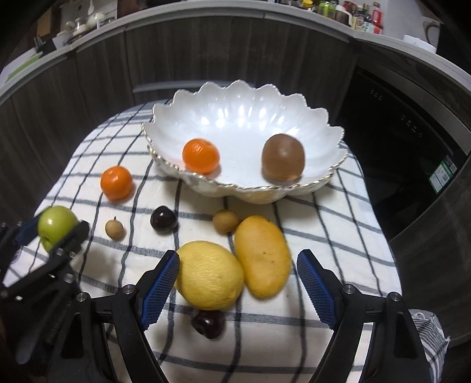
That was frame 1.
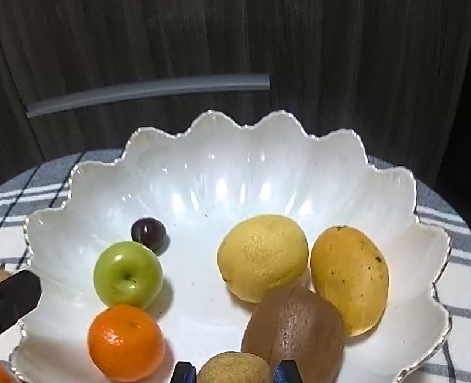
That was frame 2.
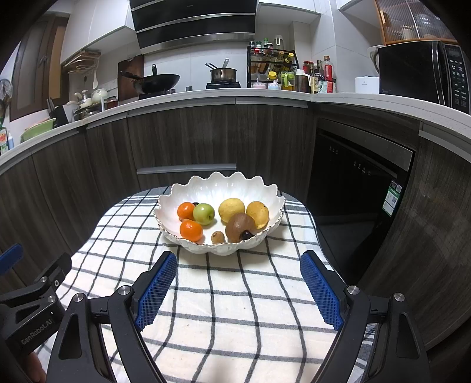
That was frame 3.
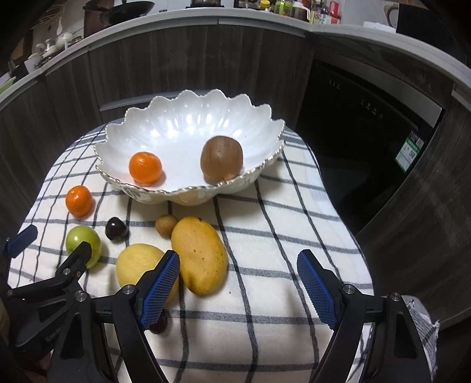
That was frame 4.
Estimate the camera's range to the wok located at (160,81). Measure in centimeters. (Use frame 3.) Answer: 85.0 cm
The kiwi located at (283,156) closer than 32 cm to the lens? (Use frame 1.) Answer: yes
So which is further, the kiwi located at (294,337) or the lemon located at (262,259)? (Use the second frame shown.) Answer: the lemon
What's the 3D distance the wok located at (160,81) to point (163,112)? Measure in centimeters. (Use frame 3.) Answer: 30.2 cm
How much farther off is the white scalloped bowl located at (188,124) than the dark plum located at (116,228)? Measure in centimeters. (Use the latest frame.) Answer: 15.6 cm
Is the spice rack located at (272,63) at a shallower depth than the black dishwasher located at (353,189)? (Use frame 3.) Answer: no
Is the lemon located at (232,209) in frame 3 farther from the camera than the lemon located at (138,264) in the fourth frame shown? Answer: yes
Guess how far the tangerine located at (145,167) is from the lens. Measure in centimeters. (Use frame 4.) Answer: 20.8 cm
